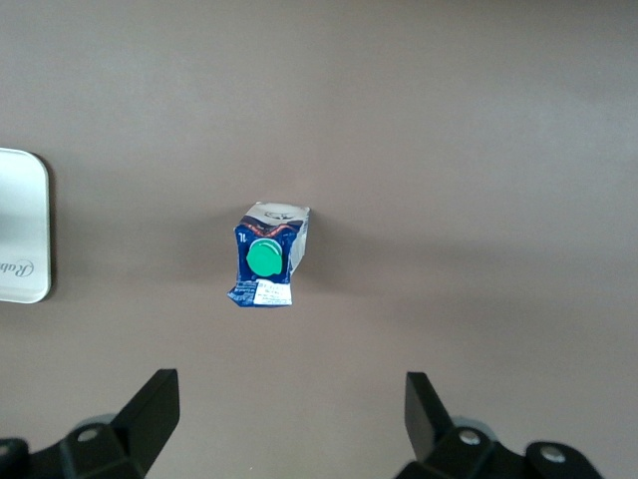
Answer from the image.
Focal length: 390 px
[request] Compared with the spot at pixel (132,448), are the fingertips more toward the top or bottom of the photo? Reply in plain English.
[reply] The fingertips are closer to the top edge than the spot at pixel (132,448).
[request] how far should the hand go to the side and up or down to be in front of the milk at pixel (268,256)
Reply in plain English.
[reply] 3.7 cm left and 2.1 cm up to line up with the milk at pixel (268,256).
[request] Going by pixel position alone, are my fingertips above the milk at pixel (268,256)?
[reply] No.
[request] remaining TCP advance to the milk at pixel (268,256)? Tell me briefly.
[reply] About 20.7 cm.
